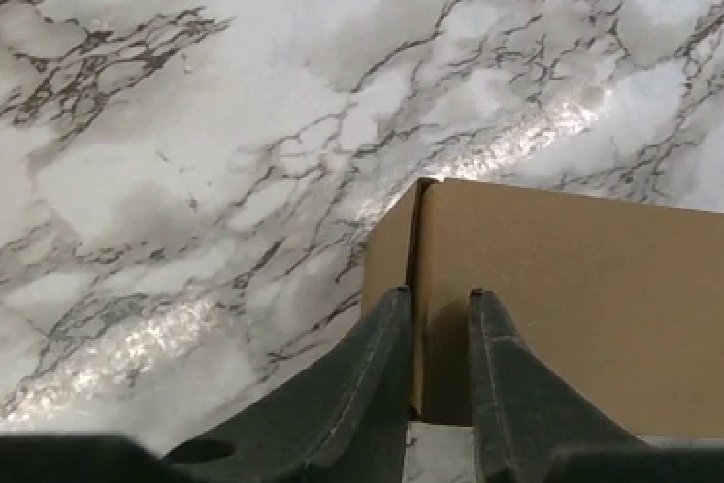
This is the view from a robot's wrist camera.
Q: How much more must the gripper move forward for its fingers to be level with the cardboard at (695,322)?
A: The approach-axis offset between the TCP and the cardboard at (695,322) is 0.7 centimetres.
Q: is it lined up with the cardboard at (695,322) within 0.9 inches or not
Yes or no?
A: No.
